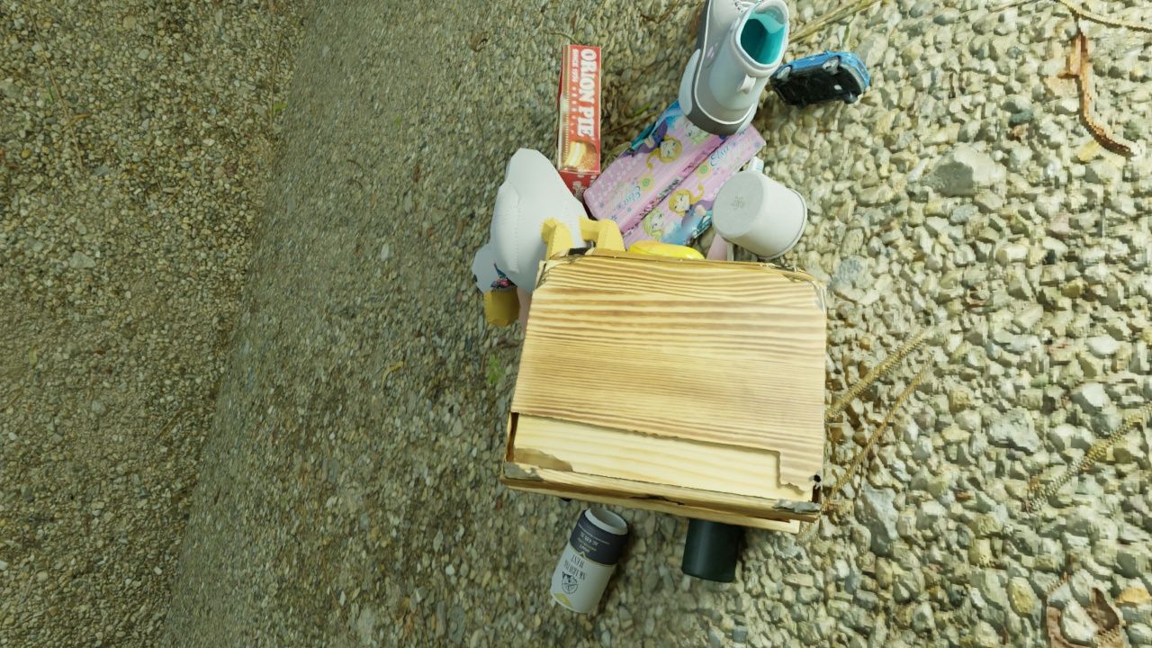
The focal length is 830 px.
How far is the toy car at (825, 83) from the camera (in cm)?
90.2
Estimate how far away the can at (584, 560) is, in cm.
100.2
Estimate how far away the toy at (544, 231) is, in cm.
110.9
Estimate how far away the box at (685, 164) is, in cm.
104.0
